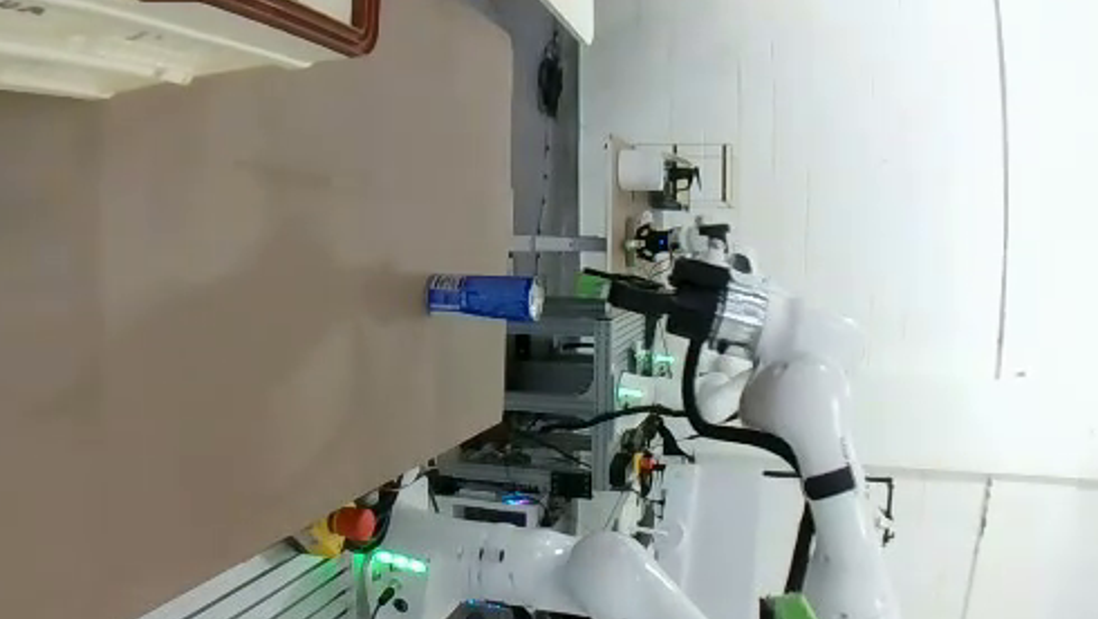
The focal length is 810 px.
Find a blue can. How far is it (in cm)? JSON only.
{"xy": [473, 294], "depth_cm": 94.1}
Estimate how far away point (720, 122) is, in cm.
409.1
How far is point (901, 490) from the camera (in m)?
3.978
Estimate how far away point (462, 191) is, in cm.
102.5
